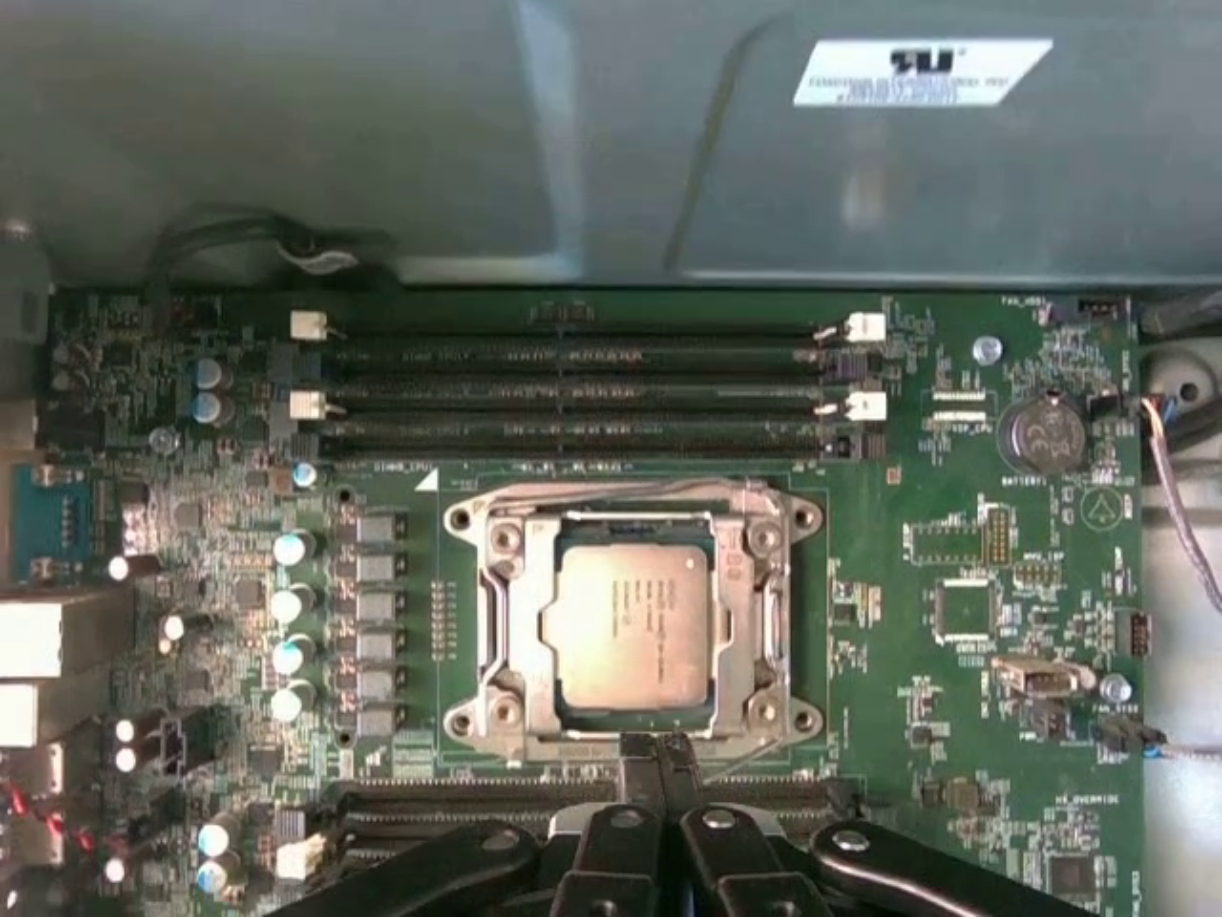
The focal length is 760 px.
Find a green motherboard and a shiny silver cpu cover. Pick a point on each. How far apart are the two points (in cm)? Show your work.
Green motherboard: pixel (955, 556), depth ≈ 20.9 cm
Shiny silver cpu cover: pixel (516, 640), depth ≈ 20.0 cm
Difference in the image plane ≈ 12.3 cm
Depth difference = 20.9 − 20.0 = 0.9 cm
Straight-line distance = √(difference in the image plane² + depth difference²) = √(12.3² + 0.9²) = 12.3 cm
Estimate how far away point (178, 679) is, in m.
0.205
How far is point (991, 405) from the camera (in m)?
0.210
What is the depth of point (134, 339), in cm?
20.7
